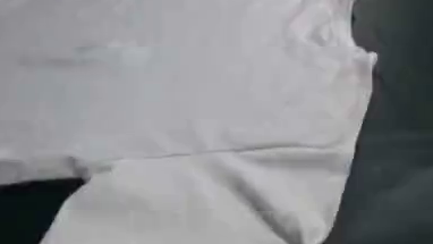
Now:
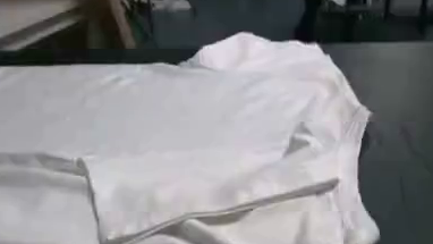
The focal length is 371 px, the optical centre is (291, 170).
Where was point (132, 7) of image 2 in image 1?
out of view
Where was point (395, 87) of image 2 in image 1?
[367, 1]
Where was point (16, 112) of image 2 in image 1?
[25, 32]
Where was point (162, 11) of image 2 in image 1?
out of view
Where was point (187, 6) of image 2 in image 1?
out of view
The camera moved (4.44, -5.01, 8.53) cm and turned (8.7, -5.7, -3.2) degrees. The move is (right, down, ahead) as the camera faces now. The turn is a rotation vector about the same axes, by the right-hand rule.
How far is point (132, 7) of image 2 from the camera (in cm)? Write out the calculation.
In image 1: out of view, so can't triangulate
Depth: about 393.8 cm
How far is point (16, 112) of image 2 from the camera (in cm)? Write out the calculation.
In image 1: (25, 32)
Lens distortion: too large to triangulate
Depth: about 43.1 cm
